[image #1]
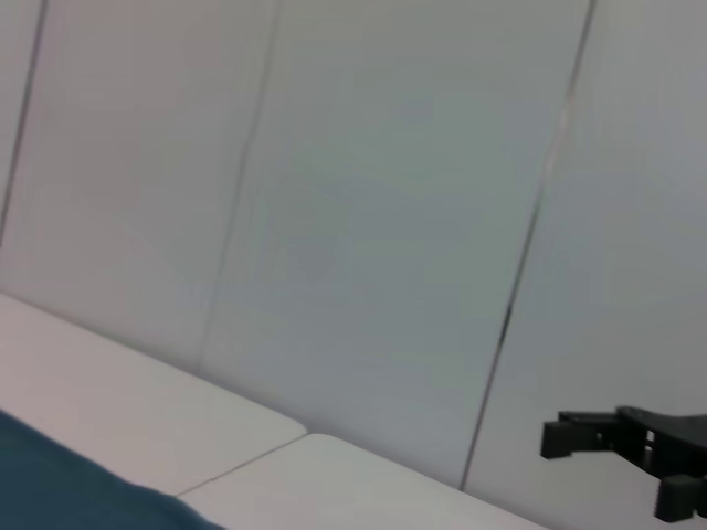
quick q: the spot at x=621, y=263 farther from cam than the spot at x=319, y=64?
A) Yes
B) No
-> B)
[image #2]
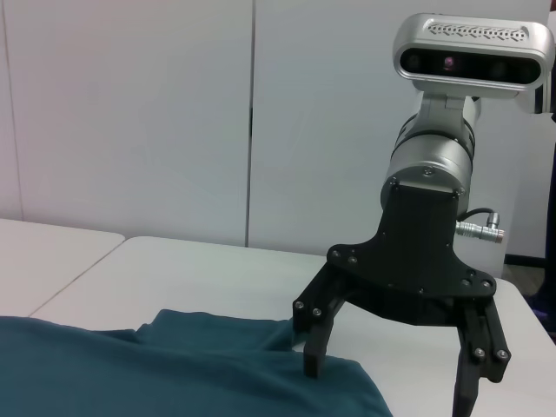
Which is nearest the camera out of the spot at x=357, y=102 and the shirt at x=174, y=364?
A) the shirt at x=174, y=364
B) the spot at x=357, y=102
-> A)
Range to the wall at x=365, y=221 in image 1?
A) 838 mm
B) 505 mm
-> A)
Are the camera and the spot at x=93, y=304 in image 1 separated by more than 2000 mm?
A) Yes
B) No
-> B)
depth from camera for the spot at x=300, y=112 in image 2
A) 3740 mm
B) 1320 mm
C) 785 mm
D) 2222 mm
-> C)
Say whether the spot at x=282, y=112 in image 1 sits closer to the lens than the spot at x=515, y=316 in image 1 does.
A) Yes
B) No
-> B)
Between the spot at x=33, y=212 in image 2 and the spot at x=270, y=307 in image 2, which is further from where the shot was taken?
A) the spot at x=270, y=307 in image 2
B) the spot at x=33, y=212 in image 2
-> B)
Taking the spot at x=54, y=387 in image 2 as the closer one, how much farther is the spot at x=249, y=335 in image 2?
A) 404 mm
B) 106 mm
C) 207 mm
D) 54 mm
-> B)
